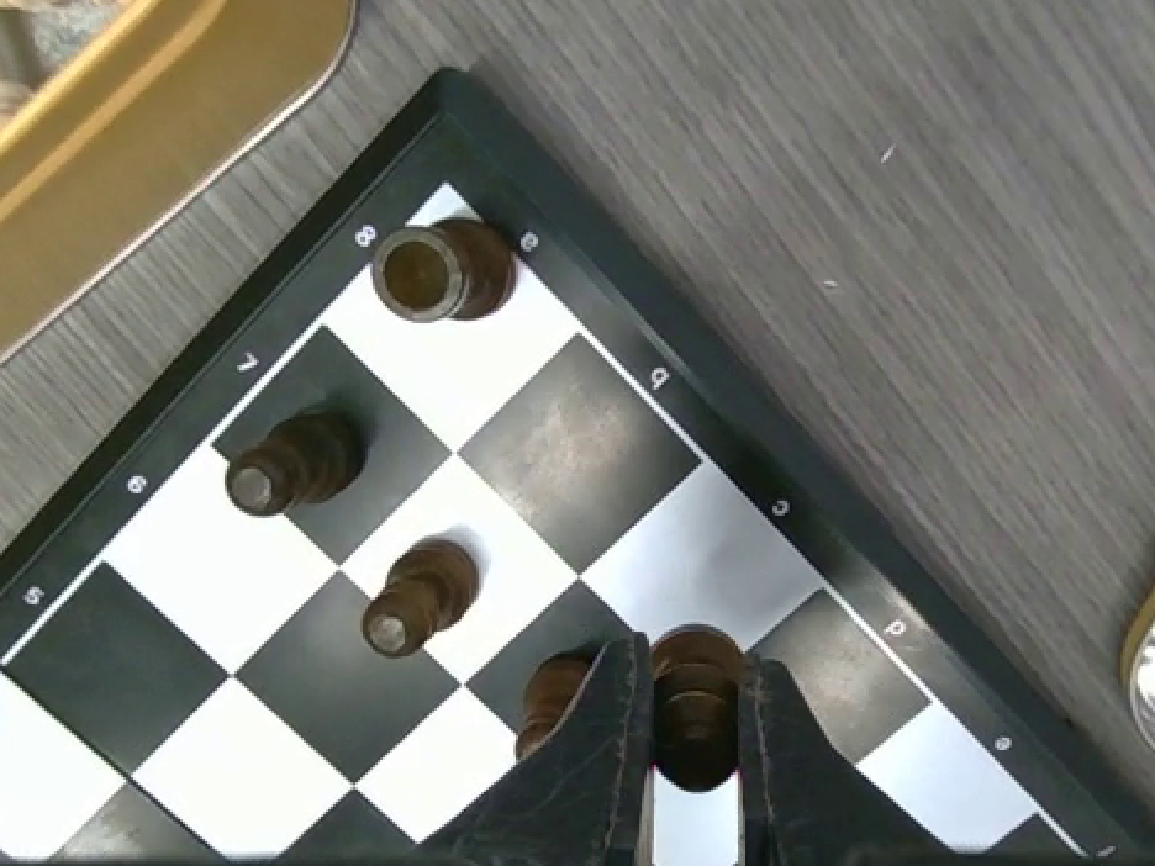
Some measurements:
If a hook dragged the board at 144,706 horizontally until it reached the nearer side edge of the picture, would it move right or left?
Left
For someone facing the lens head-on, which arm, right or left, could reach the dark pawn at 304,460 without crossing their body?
Right
